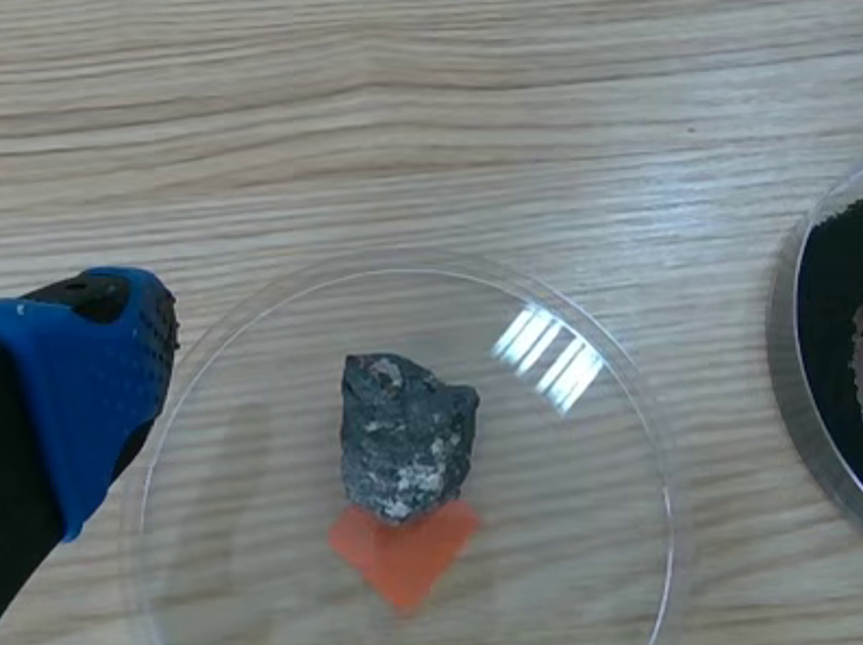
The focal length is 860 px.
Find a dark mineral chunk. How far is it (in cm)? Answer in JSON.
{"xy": [405, 422], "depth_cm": 14.1}
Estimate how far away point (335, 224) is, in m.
0.166
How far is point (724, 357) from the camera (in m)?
0.159
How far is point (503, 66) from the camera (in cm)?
17.7
